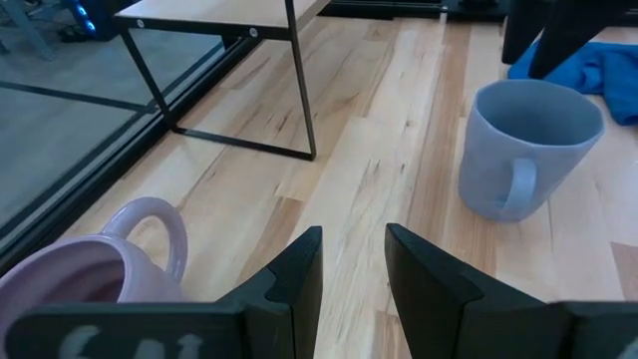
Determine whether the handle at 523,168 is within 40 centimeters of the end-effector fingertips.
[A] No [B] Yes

[B] Yes

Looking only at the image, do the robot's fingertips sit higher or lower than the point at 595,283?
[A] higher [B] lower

[A] higher

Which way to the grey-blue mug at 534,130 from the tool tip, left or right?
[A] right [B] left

[A] right

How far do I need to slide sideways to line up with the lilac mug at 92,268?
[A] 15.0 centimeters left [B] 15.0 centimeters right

[A] 15.0 centimeters left

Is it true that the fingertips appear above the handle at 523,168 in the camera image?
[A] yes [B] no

[B] no

